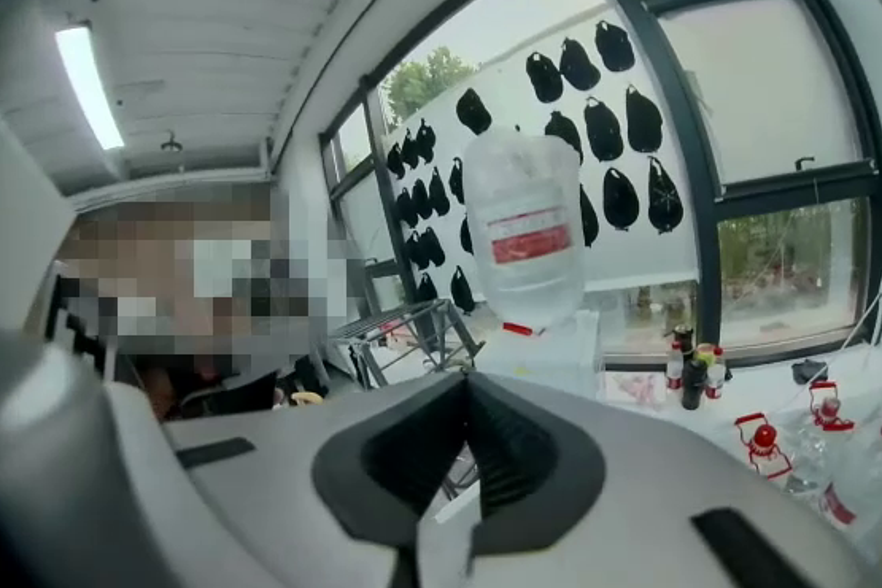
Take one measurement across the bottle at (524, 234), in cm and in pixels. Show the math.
True size: about 44.8 cm
Endpoints: (518, 132), (530, 329)
Size in pixels = sqrt((530 - 518)^2 + (329 - 132)^2) = 197 px
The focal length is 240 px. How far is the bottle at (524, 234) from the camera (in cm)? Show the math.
Distance from the camera = focal length * true size / size in pixels = 240 * 44.8 / 197 = 54.6 cm
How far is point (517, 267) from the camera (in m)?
0.525
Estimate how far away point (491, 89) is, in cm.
105.2
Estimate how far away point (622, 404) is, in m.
0.764
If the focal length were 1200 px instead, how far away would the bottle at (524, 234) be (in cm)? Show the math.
Distance from the camera = focal length * true size / size in pixels = 1200 * 44.8 / 197 = 272.9 cm
